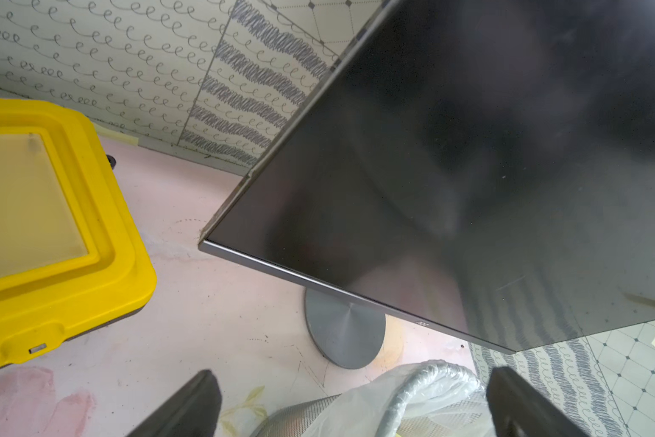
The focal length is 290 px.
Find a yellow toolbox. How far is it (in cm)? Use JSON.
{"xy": [53, 269], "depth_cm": 18.5}
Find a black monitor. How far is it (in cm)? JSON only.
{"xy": [511, 182], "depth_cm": 19.5}
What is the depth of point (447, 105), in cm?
14.9
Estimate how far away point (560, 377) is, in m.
0.696
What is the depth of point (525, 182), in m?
0.195
